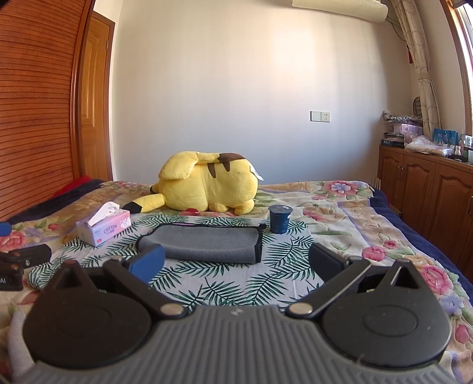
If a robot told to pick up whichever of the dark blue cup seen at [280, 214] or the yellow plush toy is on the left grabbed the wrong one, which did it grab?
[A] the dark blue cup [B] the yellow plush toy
[A] the dark blue cup
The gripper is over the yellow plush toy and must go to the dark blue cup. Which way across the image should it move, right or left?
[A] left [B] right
[B] right
